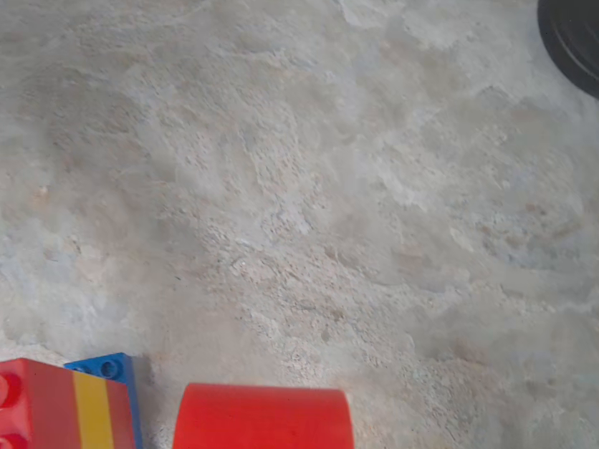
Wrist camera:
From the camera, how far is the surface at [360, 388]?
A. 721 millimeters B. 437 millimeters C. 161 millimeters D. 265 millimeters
D.

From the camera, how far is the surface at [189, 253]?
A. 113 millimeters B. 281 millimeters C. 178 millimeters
B.

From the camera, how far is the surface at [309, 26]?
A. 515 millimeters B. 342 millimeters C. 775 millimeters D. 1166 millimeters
B.

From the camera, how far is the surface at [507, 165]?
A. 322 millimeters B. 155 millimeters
A.

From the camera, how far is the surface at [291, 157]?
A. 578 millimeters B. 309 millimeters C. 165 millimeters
B.

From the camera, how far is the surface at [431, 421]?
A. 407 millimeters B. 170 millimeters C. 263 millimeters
C.

